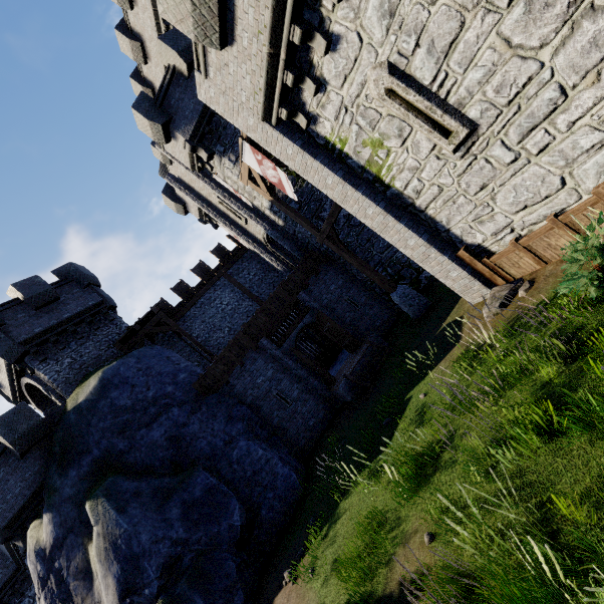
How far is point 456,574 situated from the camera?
175 inches

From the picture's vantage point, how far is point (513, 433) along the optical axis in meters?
4.88

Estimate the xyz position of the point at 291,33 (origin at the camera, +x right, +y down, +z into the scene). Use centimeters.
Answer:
(-24, -588, 695)

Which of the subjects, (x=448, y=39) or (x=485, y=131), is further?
(x=485, y=131)

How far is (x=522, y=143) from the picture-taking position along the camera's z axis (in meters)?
6.27

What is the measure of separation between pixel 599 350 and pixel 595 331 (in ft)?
1.36

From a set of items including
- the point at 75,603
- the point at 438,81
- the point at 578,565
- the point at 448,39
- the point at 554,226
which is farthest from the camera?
the point at 75,603

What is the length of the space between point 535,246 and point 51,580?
58.8 ft

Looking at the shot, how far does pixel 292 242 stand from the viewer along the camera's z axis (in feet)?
59.6

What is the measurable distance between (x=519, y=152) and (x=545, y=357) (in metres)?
4.06

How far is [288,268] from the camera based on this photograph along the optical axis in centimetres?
2087

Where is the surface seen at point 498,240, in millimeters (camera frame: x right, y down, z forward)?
(4963, -1567, 8164)

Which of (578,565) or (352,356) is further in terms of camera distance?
(352,356)

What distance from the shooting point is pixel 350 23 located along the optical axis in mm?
6477

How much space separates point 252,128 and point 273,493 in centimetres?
1214

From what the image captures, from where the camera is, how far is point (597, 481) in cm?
384

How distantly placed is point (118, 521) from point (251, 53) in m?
14.0

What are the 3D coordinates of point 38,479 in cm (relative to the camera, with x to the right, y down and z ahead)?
(-1117, 750, 1360)

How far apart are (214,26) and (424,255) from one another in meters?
7.88

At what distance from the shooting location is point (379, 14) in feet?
19.9

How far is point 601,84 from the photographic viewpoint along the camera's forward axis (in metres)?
5.03

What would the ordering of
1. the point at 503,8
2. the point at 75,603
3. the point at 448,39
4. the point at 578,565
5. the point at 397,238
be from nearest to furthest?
the point at 578,565
the point at 503,8
the point at 448,39
the point at 397,238
the point at 75,603
